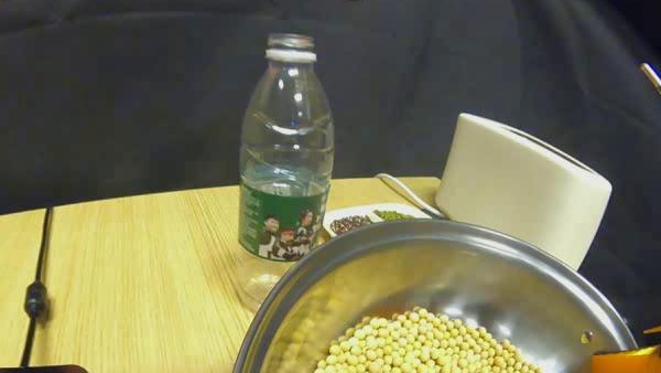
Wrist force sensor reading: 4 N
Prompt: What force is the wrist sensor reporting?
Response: 4 N

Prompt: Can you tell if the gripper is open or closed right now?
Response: No, too little of the gripper is in view to tell whether it is open or closed.

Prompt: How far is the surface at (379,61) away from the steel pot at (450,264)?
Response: Approximately 0.414 metres

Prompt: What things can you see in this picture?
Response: Bottle, metal bowl or pot, yellowish beans, divided dish, white appliance, cables, wooden table, dark cloth

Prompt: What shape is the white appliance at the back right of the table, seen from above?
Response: It looks like a long oblong with rounded ends.

